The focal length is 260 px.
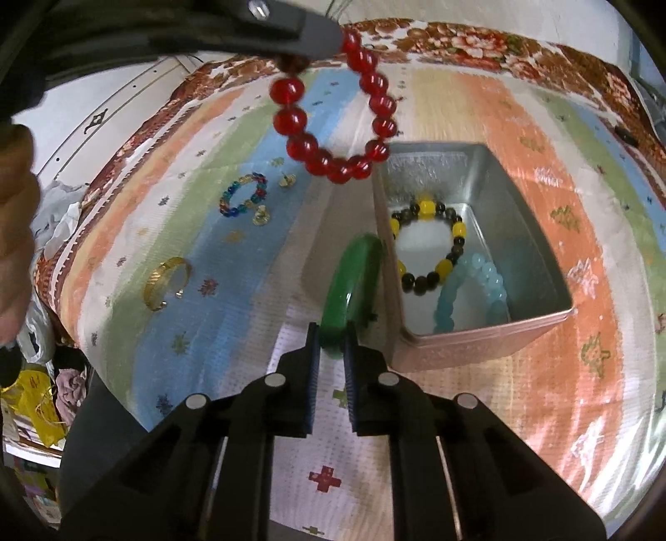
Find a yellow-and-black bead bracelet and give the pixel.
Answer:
[429,246]

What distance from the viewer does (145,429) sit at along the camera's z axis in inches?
5.85

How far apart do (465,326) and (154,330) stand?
0.267 meters

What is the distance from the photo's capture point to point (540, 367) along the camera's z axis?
12.2cm

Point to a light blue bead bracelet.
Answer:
[475, 291]

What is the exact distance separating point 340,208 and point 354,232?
3.3 cm

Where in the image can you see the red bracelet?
(333, 121)

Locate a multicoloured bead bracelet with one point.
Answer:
(244, 196)

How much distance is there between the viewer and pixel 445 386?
13.6 centimetres

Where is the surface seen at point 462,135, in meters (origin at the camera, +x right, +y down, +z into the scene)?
(0.163, -0.168, 0.259)

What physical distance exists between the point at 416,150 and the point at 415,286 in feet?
0.328

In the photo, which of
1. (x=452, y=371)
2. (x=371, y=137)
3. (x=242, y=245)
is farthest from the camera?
(x=371, y=137)

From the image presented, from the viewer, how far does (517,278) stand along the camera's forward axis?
13.5 cm

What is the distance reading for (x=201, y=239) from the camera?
0.255m

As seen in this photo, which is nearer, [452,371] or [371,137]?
[452,371]

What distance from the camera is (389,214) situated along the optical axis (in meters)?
0.212

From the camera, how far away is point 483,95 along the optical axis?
0.320 metres

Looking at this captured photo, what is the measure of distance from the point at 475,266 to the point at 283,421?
0.173m

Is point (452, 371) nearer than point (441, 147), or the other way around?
point (452, 371)

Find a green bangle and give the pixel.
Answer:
(354, 283)

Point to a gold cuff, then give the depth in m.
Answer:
(163, 281), 0.234 m

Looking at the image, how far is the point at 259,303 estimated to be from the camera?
0.632 feet

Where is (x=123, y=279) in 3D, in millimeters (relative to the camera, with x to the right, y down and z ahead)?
(-276, 12, 253)
